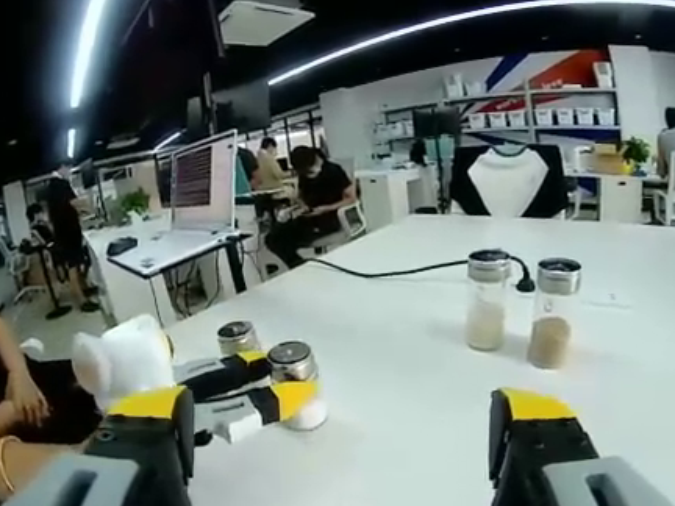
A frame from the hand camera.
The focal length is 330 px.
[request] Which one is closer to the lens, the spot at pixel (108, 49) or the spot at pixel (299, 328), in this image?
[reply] spot at pixel (299, 328)
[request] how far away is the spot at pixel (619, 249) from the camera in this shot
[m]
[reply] 0.59
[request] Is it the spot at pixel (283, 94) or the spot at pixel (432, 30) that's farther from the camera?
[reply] spot at pixel (283, 94)
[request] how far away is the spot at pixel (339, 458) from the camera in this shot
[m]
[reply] 0.26
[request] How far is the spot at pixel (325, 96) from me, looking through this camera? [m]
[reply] 5.57
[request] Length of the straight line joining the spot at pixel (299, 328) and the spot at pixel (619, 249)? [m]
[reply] 0.77
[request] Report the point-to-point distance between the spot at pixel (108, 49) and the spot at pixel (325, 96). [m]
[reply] 4.01
